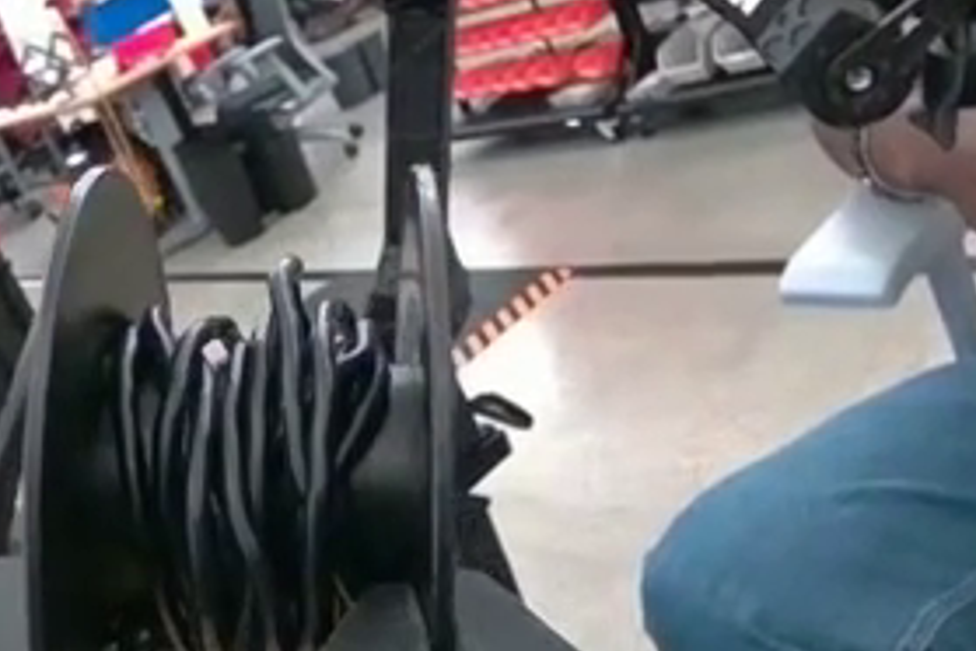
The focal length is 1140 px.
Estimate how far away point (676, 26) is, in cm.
347.1
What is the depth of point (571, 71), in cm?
379.1
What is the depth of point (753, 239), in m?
2.688
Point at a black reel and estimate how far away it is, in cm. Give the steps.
Location: (239, 456)
Edge pixels: (26, 500), (456, 500)
Apparent size = 456 − 26 = 430 px
Actual size ≈ 4.4 cm
Distance from the camera = focal length × actual size / apparent size = 1140 × 4.4 / 430 = 11.7 cm
